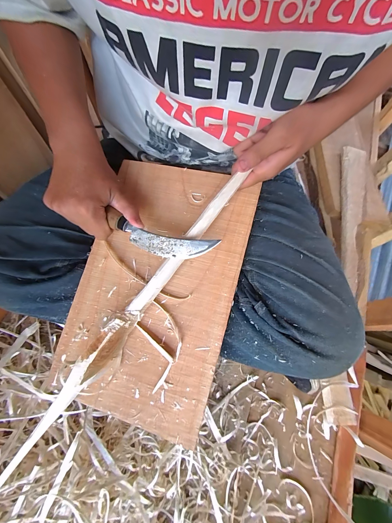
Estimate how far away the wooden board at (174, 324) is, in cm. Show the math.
Opposite edges: (192, 170), (124, 422)
Real size ≈ 33.6 cm
Size in pixels = √((192 − 124)² + (422 − 170)²) = 261 px
Focal length ≈ 220 px
Depth = focal length × real size / size in pixels = 220 × 33.6 / 261 = 28.3 cm
